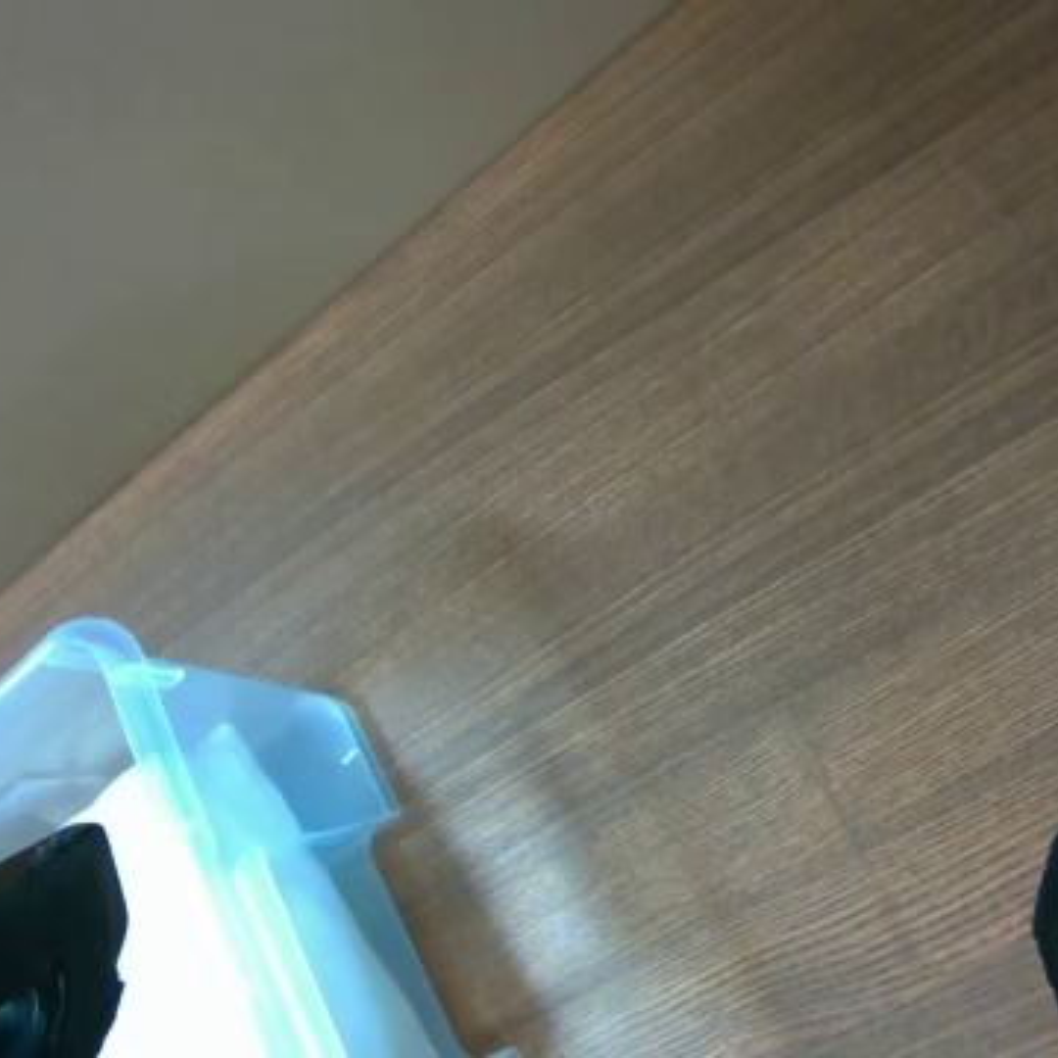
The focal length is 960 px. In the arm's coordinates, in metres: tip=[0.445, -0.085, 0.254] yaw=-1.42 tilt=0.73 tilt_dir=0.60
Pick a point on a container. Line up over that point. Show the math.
Container: pixel (216, 762)
Going straight down, the gripper lands at: (883, 774)
Offset right in the image ≈ -0.198 m
Offset up in the image ≈ 0.005 m
Image right, in the arm's axes = (cos(yaw), sin(yaw)) = (cos(-1.42), sin(-1.42)) = (0.150, -0.989)
Image up, in the arm's axes = (-sin(yaw), cos(yaw)) = (0.989, 0.150)
Move = offset right × image right + offset up × image up = -0.198 × (0.150, -0.989) + 0.005 × (0.989, 0.150) = (-0.025, 0.197) m
Goal = tip + move = (0.445, -0.085) + (-0.025, 0.197) = (0.420, 0.112) m
Distance to move = √((-0.025)² + 0.197²) = 0.199 m
Lined up to begin with (within 0.02 m)? 0.199 ≥ 0.02, so no
